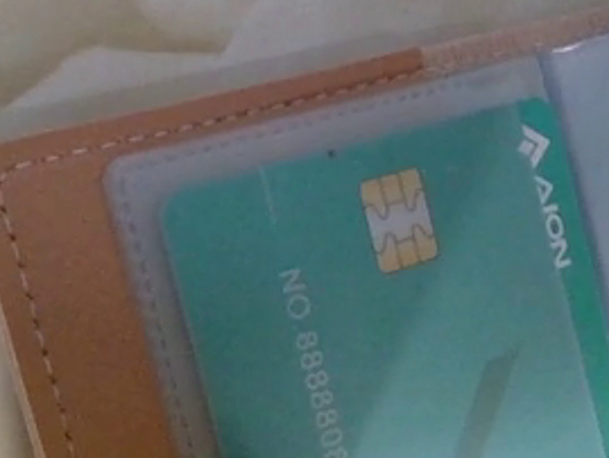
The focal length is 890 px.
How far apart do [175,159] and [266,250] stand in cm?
1.4

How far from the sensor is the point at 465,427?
10.7 centimetres

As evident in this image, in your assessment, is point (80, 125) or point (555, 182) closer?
point (80, 125)

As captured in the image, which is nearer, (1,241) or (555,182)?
(1,241)

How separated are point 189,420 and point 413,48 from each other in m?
0.06

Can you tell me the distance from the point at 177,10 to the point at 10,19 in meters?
0.02

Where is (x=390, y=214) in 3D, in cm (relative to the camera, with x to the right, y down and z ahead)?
(1.0, -0.2, 10.4)

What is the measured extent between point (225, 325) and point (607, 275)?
5.4 cm

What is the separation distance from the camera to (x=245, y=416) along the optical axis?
9.5 cm

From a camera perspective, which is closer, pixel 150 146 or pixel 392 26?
pixel 150 146

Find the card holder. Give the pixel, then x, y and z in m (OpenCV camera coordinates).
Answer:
(46,311), at (-0.026, 0.008, 0.089)

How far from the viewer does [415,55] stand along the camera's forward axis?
0.12 meters

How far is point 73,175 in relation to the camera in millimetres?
91

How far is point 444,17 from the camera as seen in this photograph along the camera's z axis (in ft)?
0.40

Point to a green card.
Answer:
(404,334)

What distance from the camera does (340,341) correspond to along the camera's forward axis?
0.329 ft

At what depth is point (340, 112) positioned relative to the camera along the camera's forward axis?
0.339 feet

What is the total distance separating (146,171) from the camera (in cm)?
9.3

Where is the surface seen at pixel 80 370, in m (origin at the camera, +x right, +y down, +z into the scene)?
(-0.023, 0.014, 0.090)
